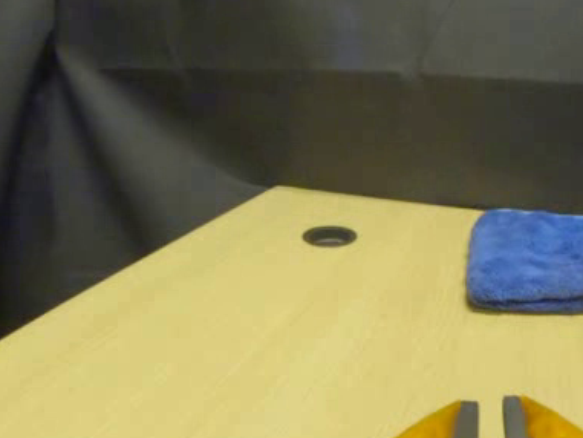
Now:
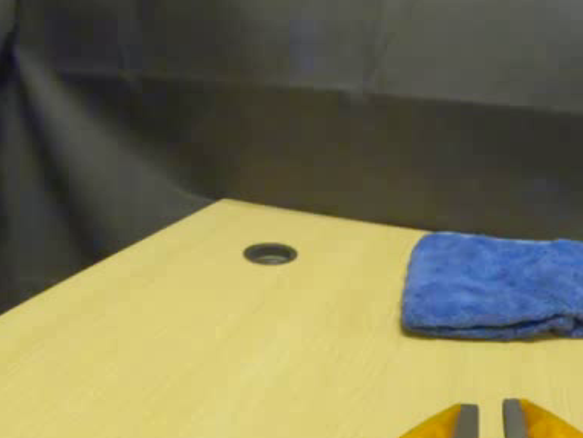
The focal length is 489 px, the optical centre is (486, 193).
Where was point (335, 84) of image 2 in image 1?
[388, 68]
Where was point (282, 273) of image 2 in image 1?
[342, 255]
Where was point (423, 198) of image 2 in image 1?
[480, 176]
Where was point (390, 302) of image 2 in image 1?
[455, 279]
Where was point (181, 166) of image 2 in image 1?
[232, 155]
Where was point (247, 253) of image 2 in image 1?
[305, 237]
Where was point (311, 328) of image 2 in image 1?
[378, 306]
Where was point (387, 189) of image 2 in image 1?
[444, 170]
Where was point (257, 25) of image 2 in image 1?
[306, 12]
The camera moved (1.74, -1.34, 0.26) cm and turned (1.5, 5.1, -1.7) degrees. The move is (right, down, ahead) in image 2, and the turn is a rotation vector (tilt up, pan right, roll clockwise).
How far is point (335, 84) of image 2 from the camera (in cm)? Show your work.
In image 1: (388, 68)
Lens distortion: too large to triangulate
Depth by eye: about 56.1 cm
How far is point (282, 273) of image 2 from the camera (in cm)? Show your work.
In image 1: (342, 255)
Lens distortion: too large to triangulate
Depth by eye: about 44.9 cm
